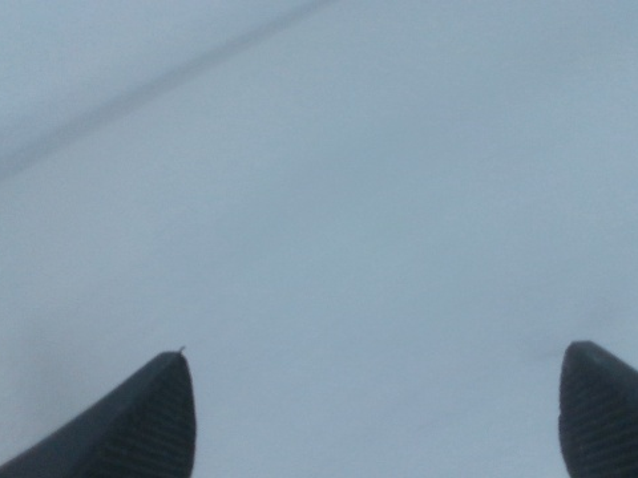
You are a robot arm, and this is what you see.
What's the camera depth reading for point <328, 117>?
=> 538 mm
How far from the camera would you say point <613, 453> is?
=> 93 mm
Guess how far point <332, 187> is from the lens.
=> 512 mm
